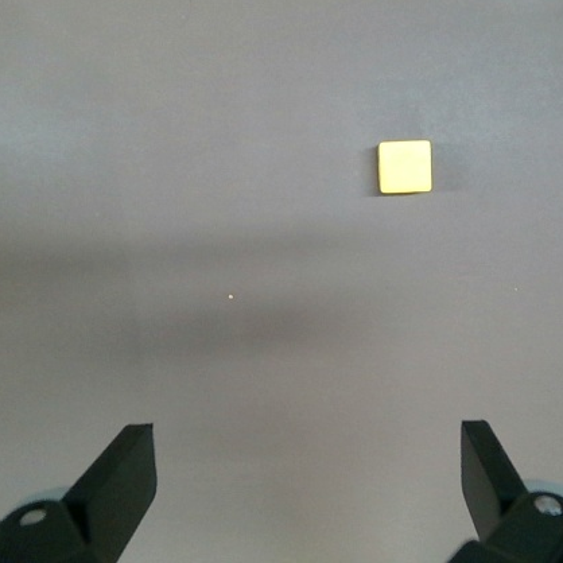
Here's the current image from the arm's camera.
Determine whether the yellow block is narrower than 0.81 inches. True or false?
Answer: False.
